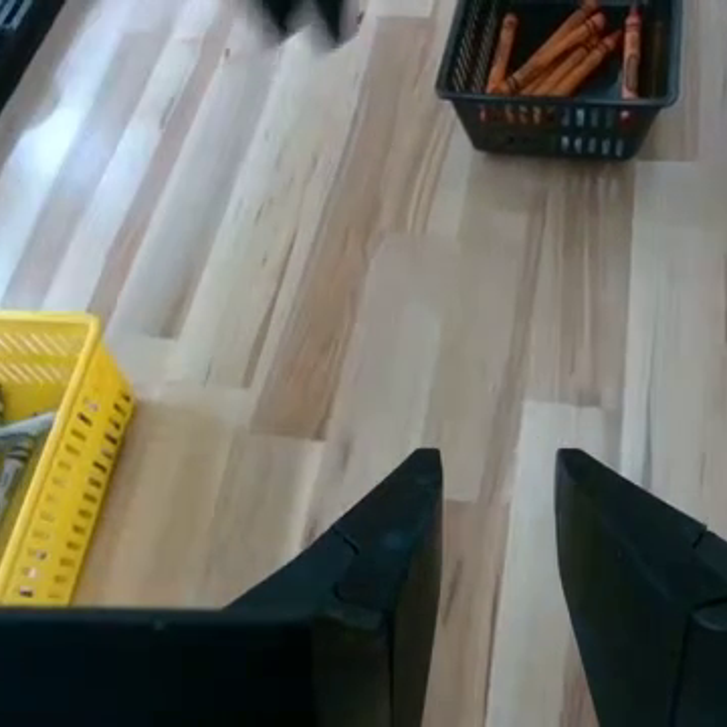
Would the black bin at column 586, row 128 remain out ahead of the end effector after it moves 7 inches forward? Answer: yes
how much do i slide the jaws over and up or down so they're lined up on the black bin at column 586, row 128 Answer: 2.4 inches right, 2.3 inches up
